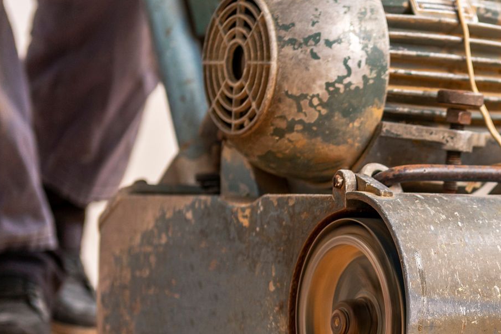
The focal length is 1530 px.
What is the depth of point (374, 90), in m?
1.18
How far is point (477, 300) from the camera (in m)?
1.10
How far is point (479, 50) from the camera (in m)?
1.24
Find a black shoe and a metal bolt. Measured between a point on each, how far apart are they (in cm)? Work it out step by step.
Black shoe: at (75, 302), depth: about 187.4 cm
Metal bolt: at (457, 122), depth: about 120.2 cm
Gap in the image plane: about 43.2 cm
Depth gap = 187.4 - 120.2 = 67.2 cm
Total distance = sqrt(gap in the image plane^2 + depth gap^2) = sqrt(43.2^2 + 67.2^2) = 79.9 cm
